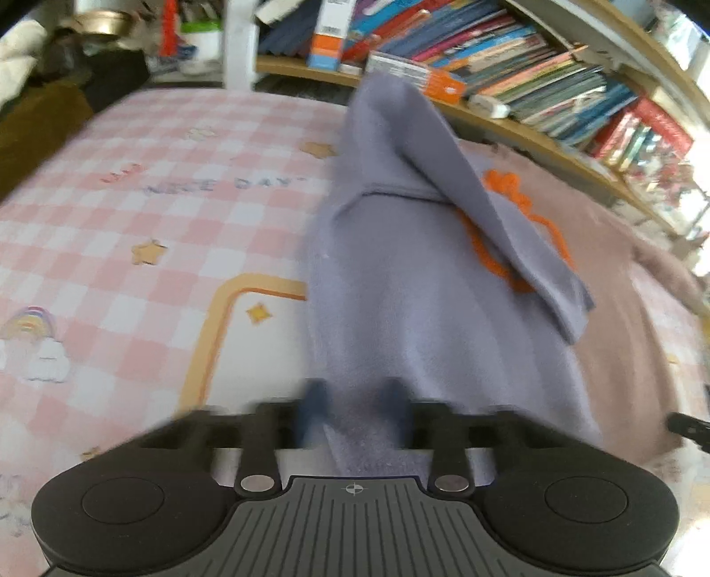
distance from point <418, 216> to the lavender sleeve at <466, 213>, in centimetres? Tell me briefly.
Answer:
That's roughly 4.0 centimeters.
How far does the lavender sleeve at <466, 213> lie from the point of view of this shot, in centimetres? Tell me briefly.
Answer:
Estimated at 25.1 centimeters.
Distance from camera to point <357, 285>: does it exceed 10 centimeters?
Answer:
yes
Point <418, 216> or point <157, 456>, which one's closer? Tell me briefly.
Answer:
Point <157, 456>, it seems.
Tell me the distance from the viewpoint to point <179, 146>. In centimetres, please. Tell me briefly.
Answer:
Approximately 28.0 centimeters.
which one is more distant point <113, 404> or point <502, 463>
Tell me briefly.
Answer:
Point <113, 404> sits farther back.
